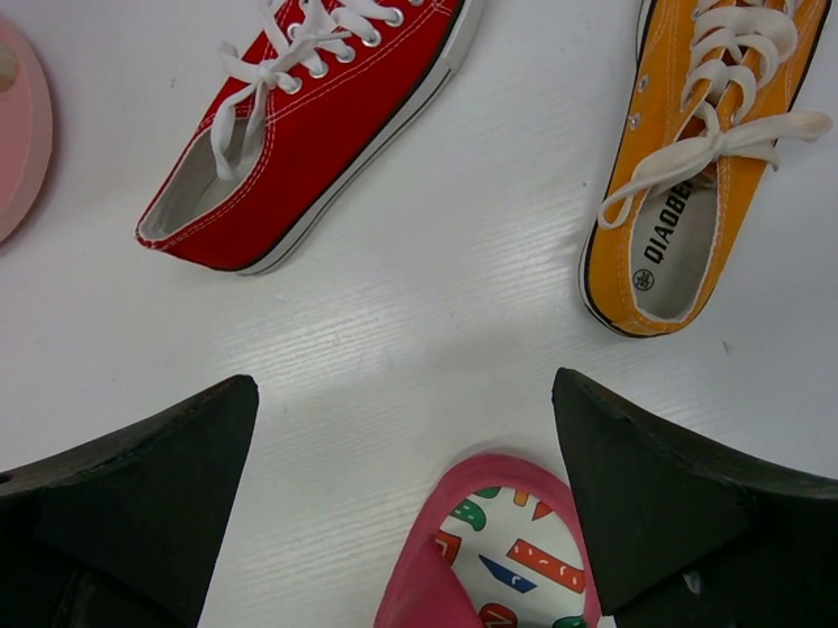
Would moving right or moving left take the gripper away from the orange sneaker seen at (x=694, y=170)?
left
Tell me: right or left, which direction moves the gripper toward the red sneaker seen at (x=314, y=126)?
left
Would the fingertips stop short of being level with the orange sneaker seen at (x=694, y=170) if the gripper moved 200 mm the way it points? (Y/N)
N
